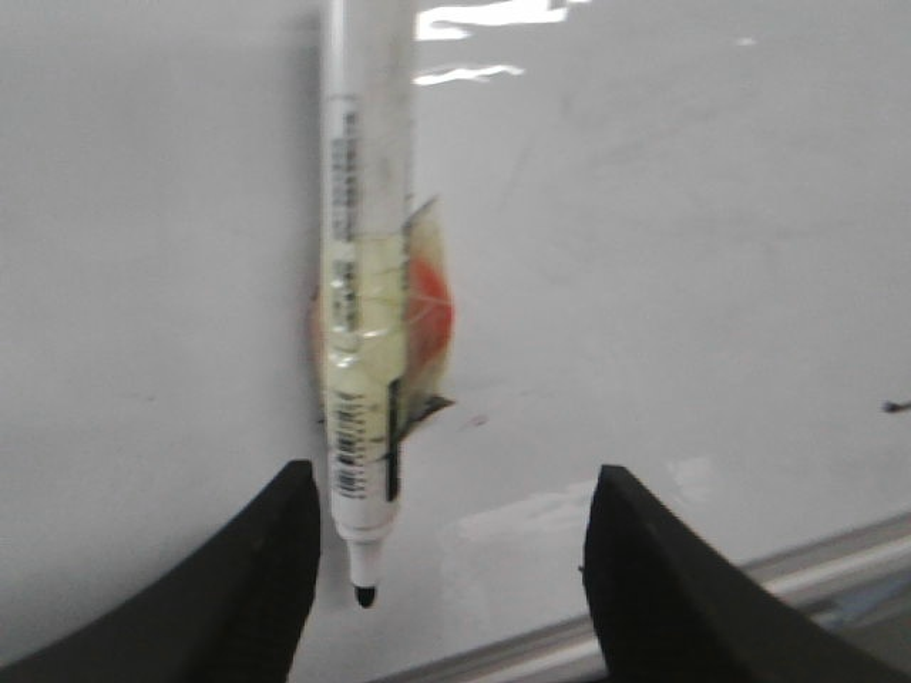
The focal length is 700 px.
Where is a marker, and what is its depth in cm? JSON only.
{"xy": [367, 36], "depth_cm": 11.0}
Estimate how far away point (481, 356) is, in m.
0.161
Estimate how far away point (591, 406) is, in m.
0.172
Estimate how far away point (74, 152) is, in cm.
12.9
